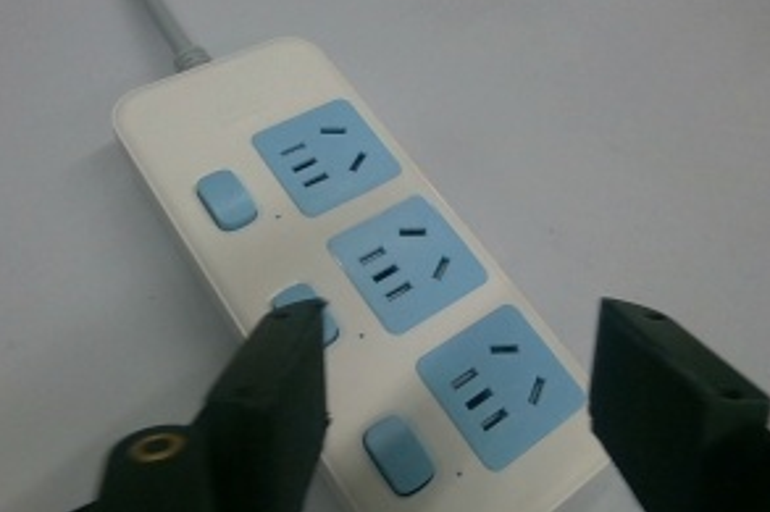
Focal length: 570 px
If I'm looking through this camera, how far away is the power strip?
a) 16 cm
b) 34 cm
a

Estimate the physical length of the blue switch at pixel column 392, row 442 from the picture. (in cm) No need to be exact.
2 cm.

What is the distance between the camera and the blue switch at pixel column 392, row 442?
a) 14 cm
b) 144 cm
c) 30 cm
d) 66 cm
a

